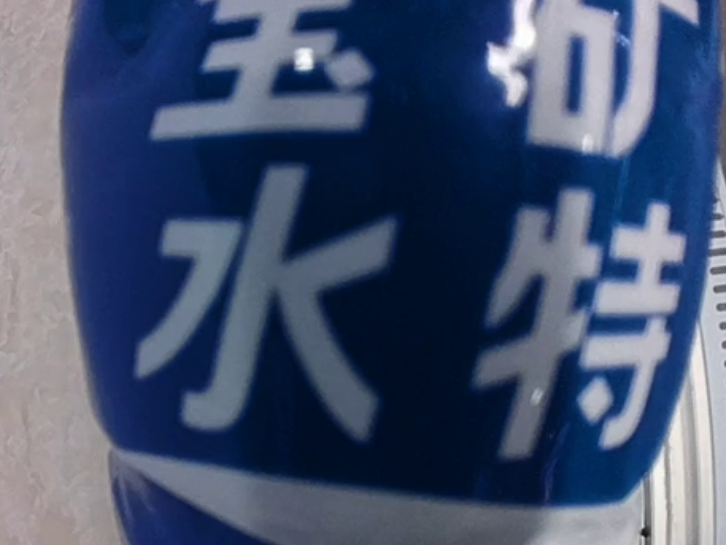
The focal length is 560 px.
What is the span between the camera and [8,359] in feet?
1.179

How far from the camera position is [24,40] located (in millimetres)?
445

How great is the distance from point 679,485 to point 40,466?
413mm

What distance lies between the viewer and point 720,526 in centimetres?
25.3

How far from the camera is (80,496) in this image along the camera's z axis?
12.75 inches

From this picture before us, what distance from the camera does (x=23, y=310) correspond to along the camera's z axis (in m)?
0.367

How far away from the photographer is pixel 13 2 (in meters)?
0.468

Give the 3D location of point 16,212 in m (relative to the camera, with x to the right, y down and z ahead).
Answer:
(-0.277, -0.053, 0.391)

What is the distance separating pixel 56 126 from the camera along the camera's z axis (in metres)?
0.404

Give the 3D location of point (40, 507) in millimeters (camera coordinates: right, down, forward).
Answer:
(-228, 165, 327)

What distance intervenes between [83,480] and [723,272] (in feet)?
1.407

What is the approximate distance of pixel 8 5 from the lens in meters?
0.469

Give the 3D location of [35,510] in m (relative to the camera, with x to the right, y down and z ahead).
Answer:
(-0.233, 0.168, 0.327)

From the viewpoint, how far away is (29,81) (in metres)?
0.427

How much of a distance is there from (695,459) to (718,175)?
0.566ft

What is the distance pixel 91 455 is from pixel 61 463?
0.095 feet
